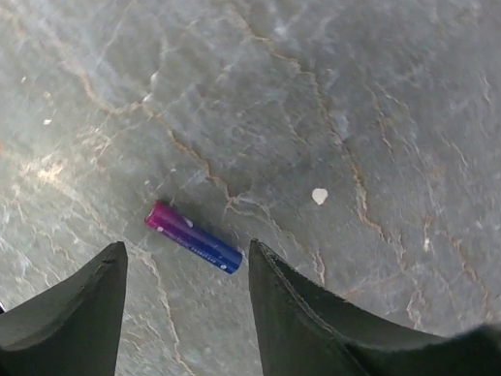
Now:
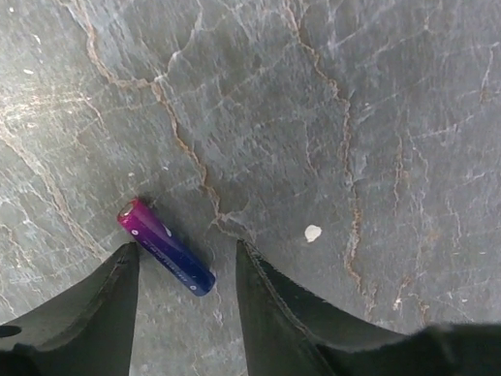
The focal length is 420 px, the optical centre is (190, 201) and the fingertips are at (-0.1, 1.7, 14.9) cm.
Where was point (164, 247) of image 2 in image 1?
[186, 237]
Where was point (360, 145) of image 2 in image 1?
[336, 107]
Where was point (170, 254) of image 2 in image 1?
[194, 242]
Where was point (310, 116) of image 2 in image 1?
[282, 94]
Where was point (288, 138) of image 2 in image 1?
[269, 117]
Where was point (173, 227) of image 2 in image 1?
[195, 218]
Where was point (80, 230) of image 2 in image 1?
[120, 238]
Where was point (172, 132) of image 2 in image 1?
[169, 138]
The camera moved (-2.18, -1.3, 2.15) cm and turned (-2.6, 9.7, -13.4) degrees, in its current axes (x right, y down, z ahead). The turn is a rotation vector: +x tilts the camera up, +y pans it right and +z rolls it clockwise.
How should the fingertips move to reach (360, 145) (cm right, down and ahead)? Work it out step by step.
In image 1: (336, 107)
Lens distortion: small
Without the rotation = (336, 107) rotated by (2.6, -9.7, 13.4) degrees = (281, 119)
Disparity in x = 281 - 360 = -79 px
Pixels from centre = 281 - 190 = 91 px
Depth = (focal length * move right - pixels from centre * move ahead) / disparity = (420 * (-2.18) - 91 * 2.15) / (-79) = (-915.6 - 195.65) / (-79) = -1111.25 / (-79) = 14.1 cm
Right of the camera = (x - centre x) * depth / focal length = (360 - 190) * 14.1 / 420 = 5.7 cm
Down from the camera = (y - centre y) * depth / focal length = (145 - 201) * 14.1 / 420 = -1.9 cm
From the fingertips = (right, down, depth) - fingertips = (5.7, -1.9, 14.1) - (-0.1, 1.7, 14.9) = (5.8, -3.6, -0.8) cm
Would closing now pinch that exact spot? no
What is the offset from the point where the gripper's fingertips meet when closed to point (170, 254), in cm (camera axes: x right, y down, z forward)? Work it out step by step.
In image 1: (194, 242)
Lens distortion: small
Without the rotation = (194, 242) rotated by (2.6, -9.7, 13.4) degrees = (116, 215)
Disparity in x = 116 - 170 = -54 px
Pixels from centre = 116 - 190 = -74 px
Depth = (focal length * move right - pixels from centre * move ahead) / disparity = (420 * (-2.18) - (-74) * 2.15) / (-54) = (-915.6 - (-159.1)) / (-54) = -756.5 / (-54) = 14.0 cm
Right of the camera = (x - centre x) * depth / focal length = (170 - 190) * 14.0 / 420 = -0.7 cm
Down from the camera = (y - centre y) * depth / focal length = (254 - 201) * 14.0 / 420 = 1.8 cm
From the fingertips = (right, down, depth) - fingertips = (-0.7, 1.8, 14.0) - (-0.1, 1.7, 14.9) = (-0.6, 0.1, -0.9) cm
Would closing now pinch that exact spot? yes
